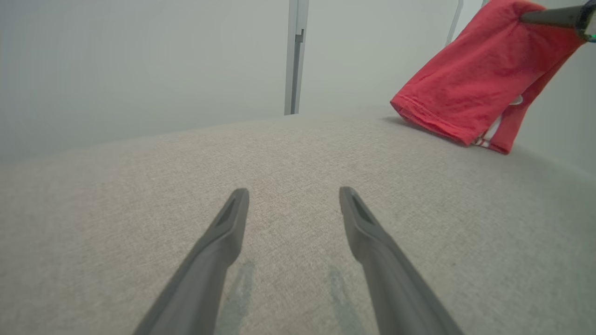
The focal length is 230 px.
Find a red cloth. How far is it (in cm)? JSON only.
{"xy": [499, 63], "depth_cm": 29.7}
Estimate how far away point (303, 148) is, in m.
0.258
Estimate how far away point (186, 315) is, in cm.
5.2
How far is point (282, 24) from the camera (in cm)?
62.1
